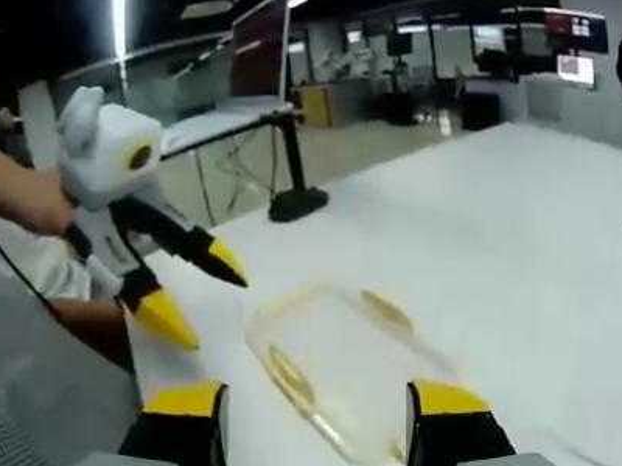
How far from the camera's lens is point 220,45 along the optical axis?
4.770m

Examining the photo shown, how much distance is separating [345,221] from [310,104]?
16.242 feet

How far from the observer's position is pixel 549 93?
1.270m

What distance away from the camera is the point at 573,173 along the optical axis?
515 mm

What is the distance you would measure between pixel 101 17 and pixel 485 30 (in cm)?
559.4

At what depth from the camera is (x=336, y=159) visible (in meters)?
3.480

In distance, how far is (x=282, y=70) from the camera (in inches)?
22.02

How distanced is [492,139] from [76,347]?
988mm

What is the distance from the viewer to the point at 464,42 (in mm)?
3952

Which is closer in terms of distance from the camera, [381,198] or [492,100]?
[381,198]

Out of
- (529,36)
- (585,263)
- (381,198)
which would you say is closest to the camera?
(585,263)

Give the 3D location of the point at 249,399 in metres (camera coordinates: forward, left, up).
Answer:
(0.232, 0.048, -0.132)

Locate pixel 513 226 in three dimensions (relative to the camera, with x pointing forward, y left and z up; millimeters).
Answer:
(387, -275, 9)

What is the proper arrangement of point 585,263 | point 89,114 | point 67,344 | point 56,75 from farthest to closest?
point 56,75 > point 585,263 > point 67,344 > point 89,114

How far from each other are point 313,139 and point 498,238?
4.440 metres

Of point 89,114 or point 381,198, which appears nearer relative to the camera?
point 89,114

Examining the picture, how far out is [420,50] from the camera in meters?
4.406

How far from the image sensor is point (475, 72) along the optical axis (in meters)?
4.042

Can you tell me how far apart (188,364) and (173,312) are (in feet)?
0.298

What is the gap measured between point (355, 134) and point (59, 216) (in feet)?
15.080

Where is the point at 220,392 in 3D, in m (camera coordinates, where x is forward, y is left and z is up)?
(0.095, 0.029, -0.052)

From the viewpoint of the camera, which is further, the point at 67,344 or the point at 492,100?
the point at 492,100

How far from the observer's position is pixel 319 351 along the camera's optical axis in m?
0.268
